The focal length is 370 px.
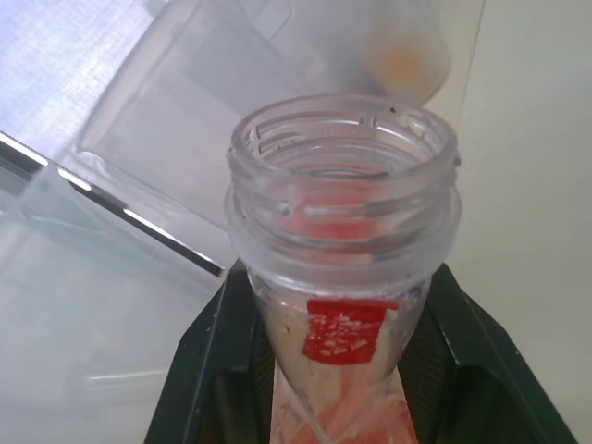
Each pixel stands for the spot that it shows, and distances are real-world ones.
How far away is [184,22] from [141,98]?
0.07 m

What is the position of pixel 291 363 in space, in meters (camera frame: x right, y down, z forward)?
(-0.001, 0.027, 0.068)

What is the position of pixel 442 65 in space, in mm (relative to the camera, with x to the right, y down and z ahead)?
(169, -178, 417)

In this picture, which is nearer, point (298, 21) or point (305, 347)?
point (305, 347)

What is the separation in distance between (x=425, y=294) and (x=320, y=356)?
2.2 centimetres

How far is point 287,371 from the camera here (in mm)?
71

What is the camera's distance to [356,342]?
0.06 metres

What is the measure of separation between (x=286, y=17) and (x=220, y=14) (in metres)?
0.09

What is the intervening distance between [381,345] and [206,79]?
27.8cm

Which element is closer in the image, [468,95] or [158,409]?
[158,409]

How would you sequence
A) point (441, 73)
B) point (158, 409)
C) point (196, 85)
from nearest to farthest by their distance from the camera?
point (158, 409)
point (196, 85)
point (441, 73)

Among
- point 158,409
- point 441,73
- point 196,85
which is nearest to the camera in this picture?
point 158,409

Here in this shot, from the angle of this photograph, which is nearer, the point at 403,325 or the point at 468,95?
the point at 403,325

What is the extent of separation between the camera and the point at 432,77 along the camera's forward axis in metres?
0.41

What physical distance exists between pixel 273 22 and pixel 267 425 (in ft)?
1.28

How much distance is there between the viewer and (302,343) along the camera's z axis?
63 mm

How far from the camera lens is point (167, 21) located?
0.959ft

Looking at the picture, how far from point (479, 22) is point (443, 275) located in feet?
1.70

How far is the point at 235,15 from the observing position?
0.33m

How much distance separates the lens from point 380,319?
0.06 meters

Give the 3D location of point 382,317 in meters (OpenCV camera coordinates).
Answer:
(0.014, 0.016, 0.060)

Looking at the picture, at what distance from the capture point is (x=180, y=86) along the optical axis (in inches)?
11.32

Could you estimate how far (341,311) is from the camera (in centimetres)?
5.8
